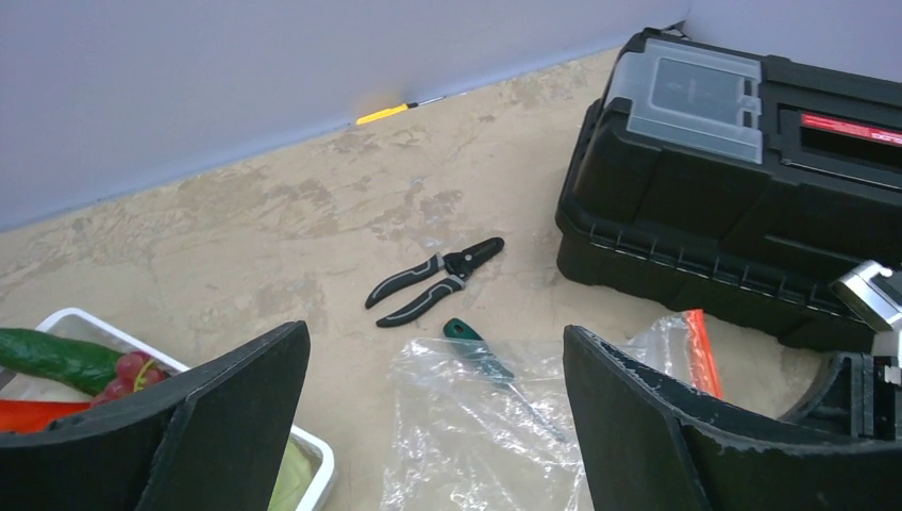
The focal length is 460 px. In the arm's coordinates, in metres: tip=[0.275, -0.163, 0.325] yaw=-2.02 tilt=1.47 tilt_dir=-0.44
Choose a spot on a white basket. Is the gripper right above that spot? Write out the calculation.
White basket: at (70, 324)
Spot straight below the gripper: (447, 495)
Offset right in the picture ≈ -0.336 m
Offset up in the picture ≈ 0.119 m
Picture right, in the arm's axes = (cos(yaw), sin(yaw)) = (cos(-2.02), sin(-2.02)) = (-0.434, -0.901)
Picture up, in the arm's axes = (-sin(yaw), cos(yaw)) = (0.901, -0.434)
Move = offset right × picture right + offset up × picture up = -0.336 × (-0.434, -0.901) + 0.119 × (0.901, -0.434) = (0.253, 0.251) m
Goal = tip + move = (0.275, -0.163) + (0.253, 0.251) = (0.528, 0.088) m
Length of the move = √(0.253² + 0.251²) = 0.356 m
Lined up (within 0.02 m)? 0.356 ≥ 0.02, so no
